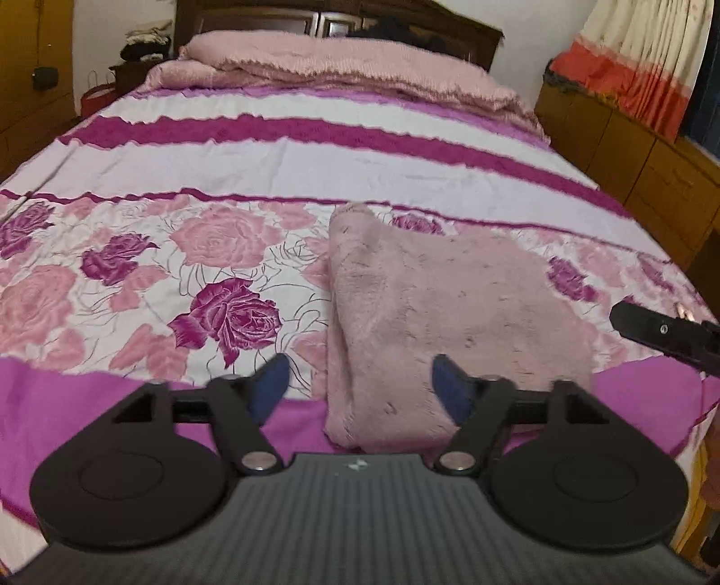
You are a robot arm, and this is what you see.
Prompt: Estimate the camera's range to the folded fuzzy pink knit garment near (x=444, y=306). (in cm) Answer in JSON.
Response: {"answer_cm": 27.4}

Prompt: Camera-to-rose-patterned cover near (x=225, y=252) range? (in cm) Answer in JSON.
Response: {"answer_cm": 33.4}

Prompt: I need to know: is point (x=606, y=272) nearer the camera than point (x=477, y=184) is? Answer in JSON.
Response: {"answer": true}

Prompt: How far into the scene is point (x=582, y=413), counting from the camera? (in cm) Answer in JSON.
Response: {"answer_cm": 7.3}

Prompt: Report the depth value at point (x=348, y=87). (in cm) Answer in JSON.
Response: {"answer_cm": 104.9}

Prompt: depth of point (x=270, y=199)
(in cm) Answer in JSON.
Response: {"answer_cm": 42.8}

